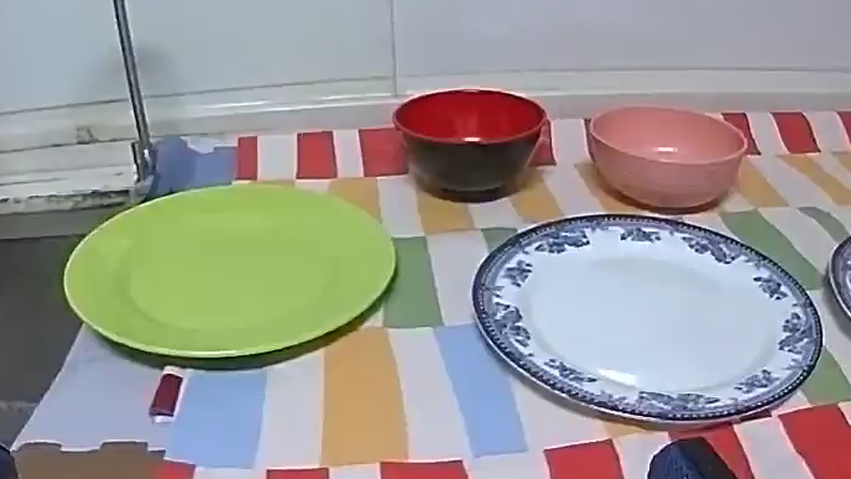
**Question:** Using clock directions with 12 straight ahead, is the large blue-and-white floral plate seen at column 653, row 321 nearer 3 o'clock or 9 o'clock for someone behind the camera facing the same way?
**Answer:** 3 o'clock

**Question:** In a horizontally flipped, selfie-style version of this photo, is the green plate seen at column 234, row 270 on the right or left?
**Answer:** Right

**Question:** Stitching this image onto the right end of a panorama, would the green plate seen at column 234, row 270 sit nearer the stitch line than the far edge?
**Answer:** Yes

